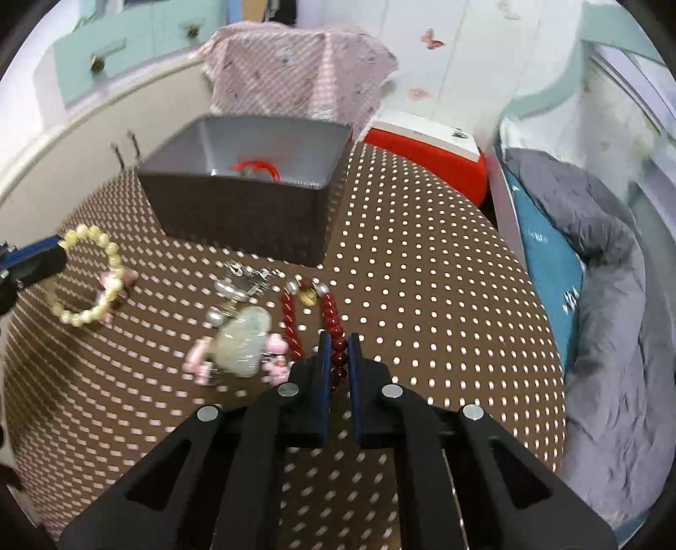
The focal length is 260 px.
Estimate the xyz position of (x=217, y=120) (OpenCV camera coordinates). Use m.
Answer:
(-0.108, -0.140, 0.188)

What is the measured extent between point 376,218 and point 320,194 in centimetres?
8.8

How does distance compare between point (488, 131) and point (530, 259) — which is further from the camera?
point (488, 131)

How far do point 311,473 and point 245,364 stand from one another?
2.68 inches

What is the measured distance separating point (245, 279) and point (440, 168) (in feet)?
4.098

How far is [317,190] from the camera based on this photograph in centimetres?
13.3

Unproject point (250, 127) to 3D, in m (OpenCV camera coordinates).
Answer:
(-0.075, -0.130, 0.193)

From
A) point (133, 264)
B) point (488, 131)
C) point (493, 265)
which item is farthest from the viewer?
point (488, 131)

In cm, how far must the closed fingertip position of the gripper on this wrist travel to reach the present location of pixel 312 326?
2.6

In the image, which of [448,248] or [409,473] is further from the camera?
[448,248]

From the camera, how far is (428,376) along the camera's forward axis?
0.461ft

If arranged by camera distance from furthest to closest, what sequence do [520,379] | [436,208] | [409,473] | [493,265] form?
[436,208] > [493,265] > [520,379] > [409,473]

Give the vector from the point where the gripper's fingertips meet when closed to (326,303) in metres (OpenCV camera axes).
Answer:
(-0.007, -0.020, 0.026)

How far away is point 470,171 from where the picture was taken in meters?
1.086

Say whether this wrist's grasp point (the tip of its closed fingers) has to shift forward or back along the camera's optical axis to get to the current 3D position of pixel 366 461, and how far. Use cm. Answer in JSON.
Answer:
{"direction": "back", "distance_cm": 1.9}

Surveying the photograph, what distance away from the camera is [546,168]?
0.837 meters

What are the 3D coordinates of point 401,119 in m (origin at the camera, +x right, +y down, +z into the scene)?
(0.339, -0.821, 1.162)

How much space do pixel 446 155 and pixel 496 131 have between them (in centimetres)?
47.0

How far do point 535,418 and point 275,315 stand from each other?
19.5 cm

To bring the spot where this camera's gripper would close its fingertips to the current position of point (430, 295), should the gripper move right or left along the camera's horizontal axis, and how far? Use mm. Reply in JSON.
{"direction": "right", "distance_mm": 64}

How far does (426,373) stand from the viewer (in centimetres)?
14.1

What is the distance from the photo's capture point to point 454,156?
3.511 feet

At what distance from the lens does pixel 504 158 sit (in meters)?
0.975

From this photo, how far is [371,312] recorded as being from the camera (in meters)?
0.162

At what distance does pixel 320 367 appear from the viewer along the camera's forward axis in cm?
8.8

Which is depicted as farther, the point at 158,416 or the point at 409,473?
the point at 158,416

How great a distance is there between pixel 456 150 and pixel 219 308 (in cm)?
129.6
